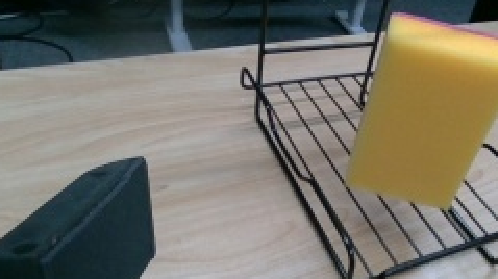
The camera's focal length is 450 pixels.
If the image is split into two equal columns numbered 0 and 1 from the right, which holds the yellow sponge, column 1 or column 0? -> column 0
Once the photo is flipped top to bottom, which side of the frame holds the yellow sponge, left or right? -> right
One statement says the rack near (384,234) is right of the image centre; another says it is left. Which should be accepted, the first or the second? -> the first
